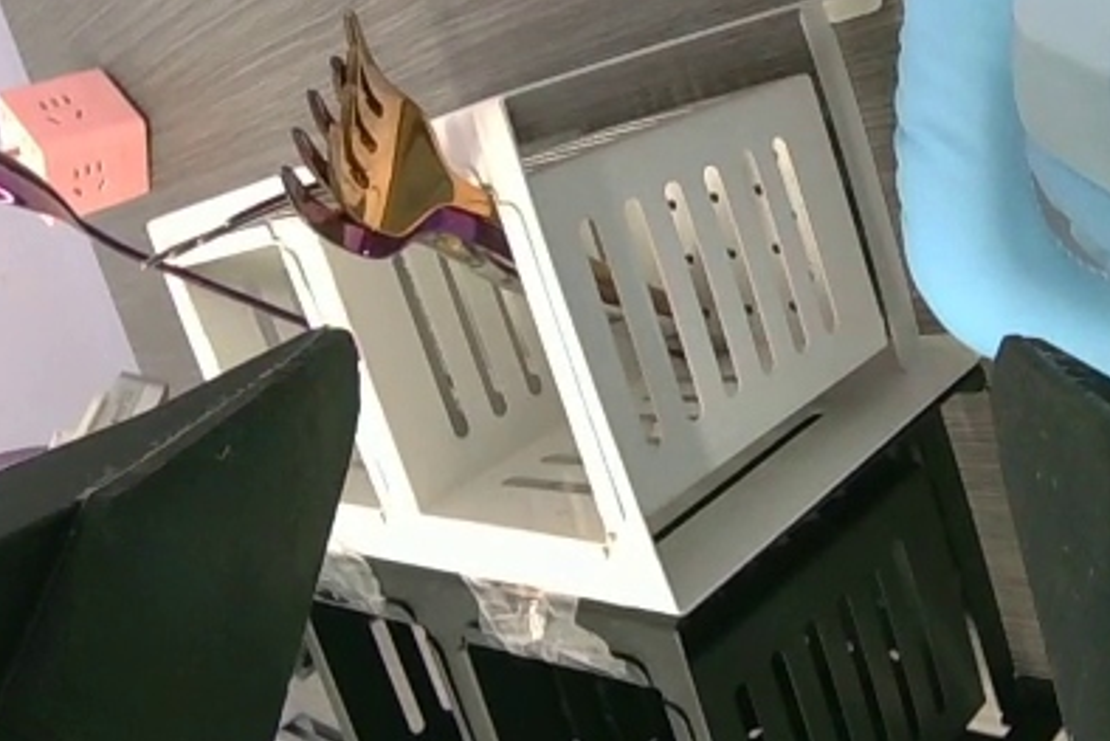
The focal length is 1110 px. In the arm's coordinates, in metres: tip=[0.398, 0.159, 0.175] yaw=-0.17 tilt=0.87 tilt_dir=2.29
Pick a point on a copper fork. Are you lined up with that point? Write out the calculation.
Copper fork: at (390, 125)
Going straight down, the gripper lands at: (971, 203)
Gap right in the picture ≈ -0.059 m
Gap up in the picture ≈ 0.020 m
Picture right, in the arm's axes = (cos(yaw), sin(yaw)) = (cos(-0.17), sin(-0.17)) = (0.986, -0.169)
Picture up, in the arm's axes = (-sin(yaw), cos(yaw)) = (0.169, 0.986)
Move = gap right * picture right + gap up * picture up = -0.059 * (0.986, -0.169) + 0.020 * (0.169, 0.986) = (-0.055, 0.030) m
New position = tip + move = (0.398, 0.159) + (-0.055, 0.030) = (0.343, 0.189) m
Distance to move = sqrt((-0.055)^2 + 0.030^2) = 0.063 m
Lined up (within 0.02 m)? 0.063 >= 0.02, so no
